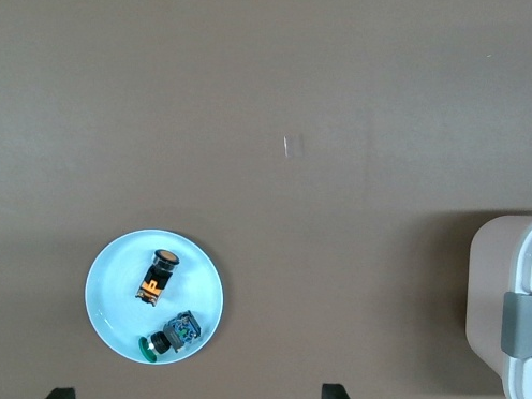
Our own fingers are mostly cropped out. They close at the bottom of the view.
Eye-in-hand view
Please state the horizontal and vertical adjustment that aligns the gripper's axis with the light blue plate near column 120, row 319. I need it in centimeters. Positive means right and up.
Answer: [-13.9, -8.5]
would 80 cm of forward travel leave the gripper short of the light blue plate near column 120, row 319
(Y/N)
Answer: N
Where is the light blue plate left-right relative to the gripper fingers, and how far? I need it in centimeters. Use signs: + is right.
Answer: -13.9
